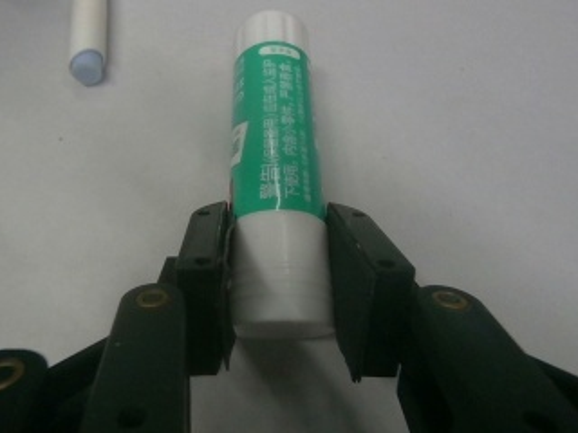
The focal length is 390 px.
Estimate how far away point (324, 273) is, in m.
0.077
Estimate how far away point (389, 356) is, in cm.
7.1
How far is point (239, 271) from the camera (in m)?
0.077
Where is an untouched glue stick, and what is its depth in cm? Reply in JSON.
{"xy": [279, 278], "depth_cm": 7.3}
